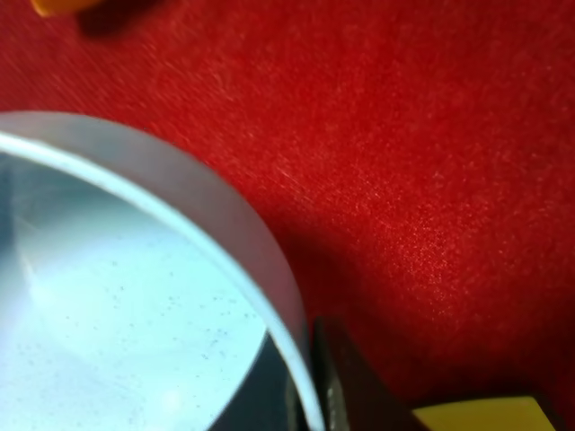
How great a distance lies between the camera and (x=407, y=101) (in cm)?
19.4

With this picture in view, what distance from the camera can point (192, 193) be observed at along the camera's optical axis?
9.6 cm

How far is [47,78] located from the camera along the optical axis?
0.203m

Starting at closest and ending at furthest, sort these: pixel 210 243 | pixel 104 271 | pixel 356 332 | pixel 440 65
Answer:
pixel 210 243 → pixel 104 271 → pixel 440 65 → pixel 356 332

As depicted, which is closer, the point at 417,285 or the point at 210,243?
the point at 210,243

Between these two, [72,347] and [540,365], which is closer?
[72,347]

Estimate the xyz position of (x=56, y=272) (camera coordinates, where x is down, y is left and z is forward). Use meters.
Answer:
(0.014, 0.060, 0.141)

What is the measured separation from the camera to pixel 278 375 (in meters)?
0.091

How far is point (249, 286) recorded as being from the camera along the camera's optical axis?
88mm

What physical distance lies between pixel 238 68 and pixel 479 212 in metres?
0.101

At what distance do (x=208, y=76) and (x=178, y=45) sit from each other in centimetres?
1.5

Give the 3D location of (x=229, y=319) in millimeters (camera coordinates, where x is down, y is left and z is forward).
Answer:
(26, 15, 140)

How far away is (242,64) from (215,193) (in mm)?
103

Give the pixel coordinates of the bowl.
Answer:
(118, 314)

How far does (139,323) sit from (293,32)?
11.2 cm

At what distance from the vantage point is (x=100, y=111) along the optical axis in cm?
20.4

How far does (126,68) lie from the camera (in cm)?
20.0

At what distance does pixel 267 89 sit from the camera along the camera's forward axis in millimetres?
197
